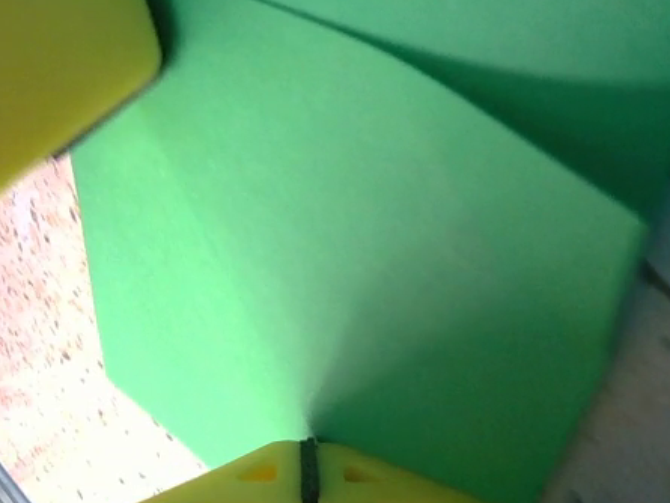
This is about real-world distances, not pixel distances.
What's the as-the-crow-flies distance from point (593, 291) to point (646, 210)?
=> Around 0.01 m.
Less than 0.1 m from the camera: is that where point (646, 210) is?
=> Yes.
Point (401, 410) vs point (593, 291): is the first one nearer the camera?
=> No.
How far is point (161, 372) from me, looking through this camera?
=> Around 0.12 m.
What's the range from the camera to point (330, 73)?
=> Around 0.06 m.
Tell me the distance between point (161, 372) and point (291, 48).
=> Around 0.08 m.
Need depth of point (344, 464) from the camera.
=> Around 0.08 m.
